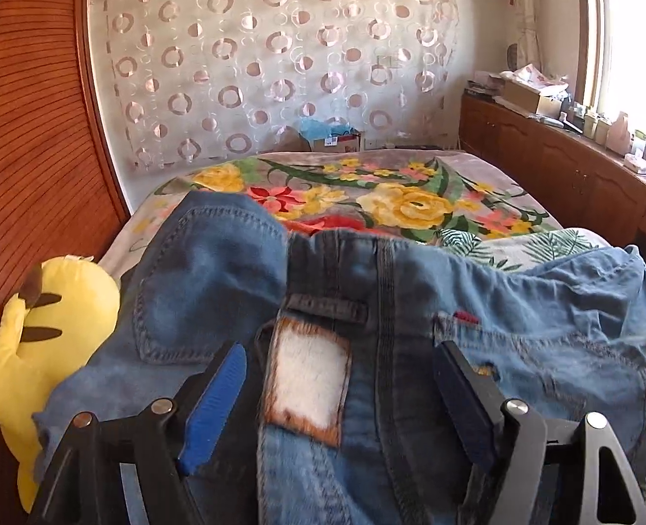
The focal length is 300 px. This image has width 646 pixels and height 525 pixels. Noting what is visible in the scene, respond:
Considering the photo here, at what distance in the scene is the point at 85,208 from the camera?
66.9cm

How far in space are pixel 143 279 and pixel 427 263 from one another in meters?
0.20

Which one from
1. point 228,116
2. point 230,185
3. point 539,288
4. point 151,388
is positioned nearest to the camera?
point 151,388

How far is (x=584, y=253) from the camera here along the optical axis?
0.861ft

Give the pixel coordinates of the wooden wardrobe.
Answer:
(17, 135)

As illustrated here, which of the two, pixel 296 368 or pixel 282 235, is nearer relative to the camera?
pixel 296 368

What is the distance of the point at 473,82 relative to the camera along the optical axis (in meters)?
1.55

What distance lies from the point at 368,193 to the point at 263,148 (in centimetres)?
101.0

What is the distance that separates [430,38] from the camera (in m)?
1.36

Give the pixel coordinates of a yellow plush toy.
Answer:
(46, 327)

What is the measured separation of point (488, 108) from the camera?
4.754 feet

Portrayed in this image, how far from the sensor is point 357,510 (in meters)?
0.09

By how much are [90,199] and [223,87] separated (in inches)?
42.37

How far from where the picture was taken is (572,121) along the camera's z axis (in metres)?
1.08

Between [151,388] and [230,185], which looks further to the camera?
[230,185]

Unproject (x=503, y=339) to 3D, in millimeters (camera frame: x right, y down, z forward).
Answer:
(110, 47, 158)

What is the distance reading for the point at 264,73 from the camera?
4.680 feet

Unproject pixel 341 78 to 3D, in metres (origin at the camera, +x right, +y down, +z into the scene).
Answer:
(0.096, -1.060, 1.522)

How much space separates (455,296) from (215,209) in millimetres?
193
